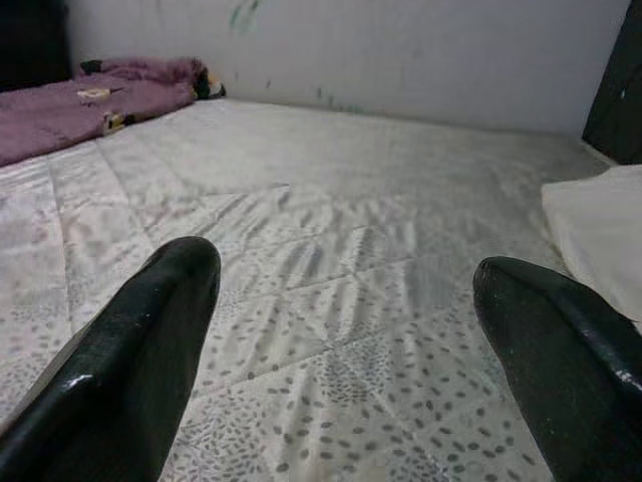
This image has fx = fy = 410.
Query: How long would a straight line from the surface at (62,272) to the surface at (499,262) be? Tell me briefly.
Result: About 48.4 centimeters, straight-line.
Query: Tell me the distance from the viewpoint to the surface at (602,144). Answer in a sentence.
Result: Its depth is about 110.6 centimeters.
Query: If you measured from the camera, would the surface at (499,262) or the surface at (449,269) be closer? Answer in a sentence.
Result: The closer one is the surface at (499,262).
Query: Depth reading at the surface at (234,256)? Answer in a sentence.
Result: That's 50.2 centimeters.
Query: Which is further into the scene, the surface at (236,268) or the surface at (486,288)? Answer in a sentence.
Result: It's the surface at (236,268).
